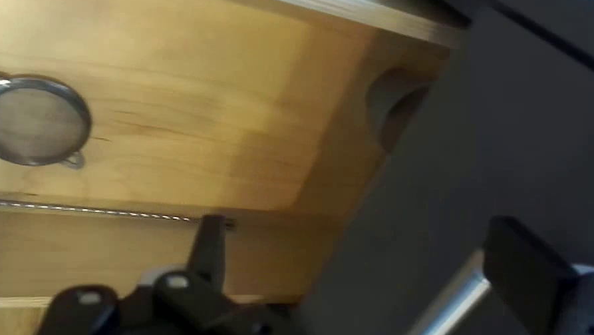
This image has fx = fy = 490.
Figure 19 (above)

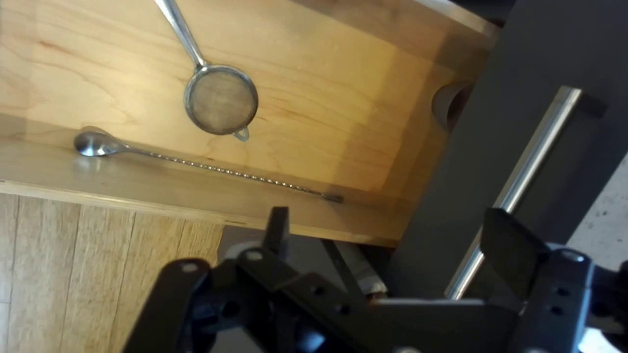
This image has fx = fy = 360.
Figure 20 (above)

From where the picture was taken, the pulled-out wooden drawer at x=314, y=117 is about 430 millimetres away.
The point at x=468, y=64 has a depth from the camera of 460 millimetres.
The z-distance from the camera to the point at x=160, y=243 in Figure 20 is 1219 millimetres.
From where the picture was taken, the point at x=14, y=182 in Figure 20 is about 284 millimetres away.
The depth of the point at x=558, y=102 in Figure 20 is 229 millimetres.
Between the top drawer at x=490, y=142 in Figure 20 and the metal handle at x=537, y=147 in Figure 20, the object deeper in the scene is the top drawer.
